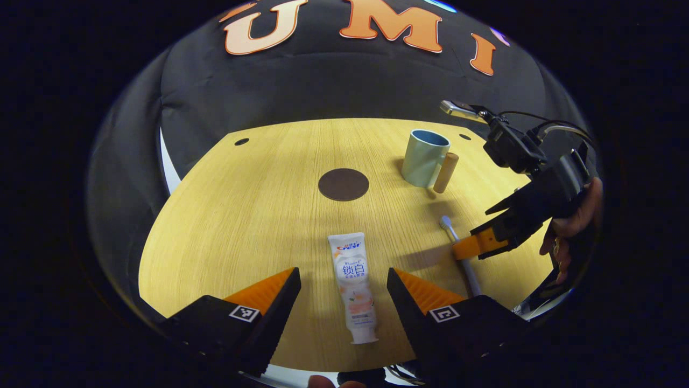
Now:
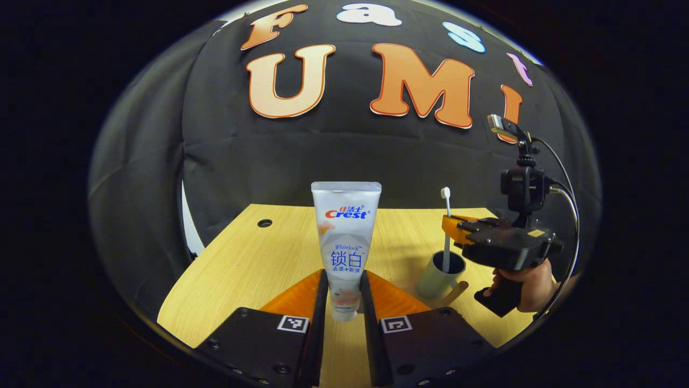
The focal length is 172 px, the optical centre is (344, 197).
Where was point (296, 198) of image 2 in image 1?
[272, 117]
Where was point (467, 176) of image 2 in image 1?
[443, 91]
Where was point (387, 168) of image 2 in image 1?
[360, 79]
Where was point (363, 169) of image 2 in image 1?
[337, 81]
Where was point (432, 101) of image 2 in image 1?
[400, 30]
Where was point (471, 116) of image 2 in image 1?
[440, 44]
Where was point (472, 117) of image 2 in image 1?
[441, 45]
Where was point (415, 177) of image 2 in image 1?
[389, 90]
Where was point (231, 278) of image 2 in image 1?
[209, 193]
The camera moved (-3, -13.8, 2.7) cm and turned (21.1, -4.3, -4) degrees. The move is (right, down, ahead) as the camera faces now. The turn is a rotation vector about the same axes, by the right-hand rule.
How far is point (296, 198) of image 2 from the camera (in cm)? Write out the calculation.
Match in image 1: (272, 117)
Lens distortion: too large to triangulate
Depth ≈ 64.7 cm
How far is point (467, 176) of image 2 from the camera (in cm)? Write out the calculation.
Match in image 1: (443, 91)
Lens distortion: too large to triangulate
Depth ≈ 56.0 cm
